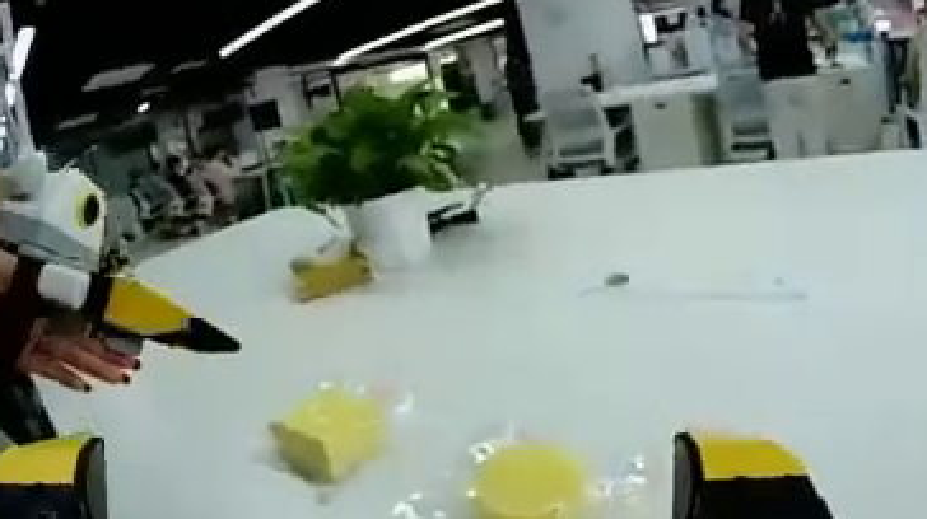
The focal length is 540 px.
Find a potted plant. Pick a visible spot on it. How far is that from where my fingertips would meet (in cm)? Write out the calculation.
Where the fingertips would meet: pixel (432, 428), depth ≈ 12.8 cm
Potted plant: pixel (365, 159), depth ≈ 85.8 cm
Forward = object depth - fingertip depth = 85.8 - 12.8 = 73.0 cm
Right of the fingertips ≈ -4.7 cm
Down from the fingertips ≈ -13.5 cm
Total distance = √(forward² + right² + down²) = √(73.0² + (-4.7)² + (-13.5)²) = 74.4 cm
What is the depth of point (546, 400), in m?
0.439
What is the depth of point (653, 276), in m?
0.613
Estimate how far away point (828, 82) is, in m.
2.079
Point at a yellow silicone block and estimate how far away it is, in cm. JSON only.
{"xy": [528, 489], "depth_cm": 29.0}
